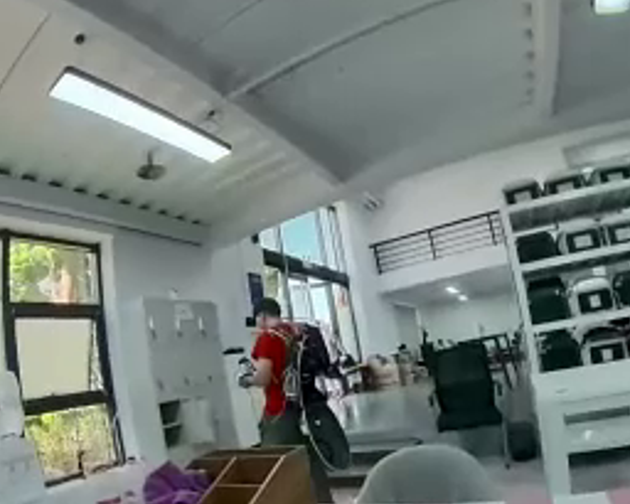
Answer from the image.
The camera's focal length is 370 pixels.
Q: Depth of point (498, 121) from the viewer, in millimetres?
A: 3024 mm
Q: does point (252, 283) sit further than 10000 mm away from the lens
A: no
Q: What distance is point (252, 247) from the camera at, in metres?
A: 5.354 m
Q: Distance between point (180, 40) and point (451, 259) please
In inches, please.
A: 164.2 in
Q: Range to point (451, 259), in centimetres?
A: 501.4 cm
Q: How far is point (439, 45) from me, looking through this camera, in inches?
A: 92.5 in
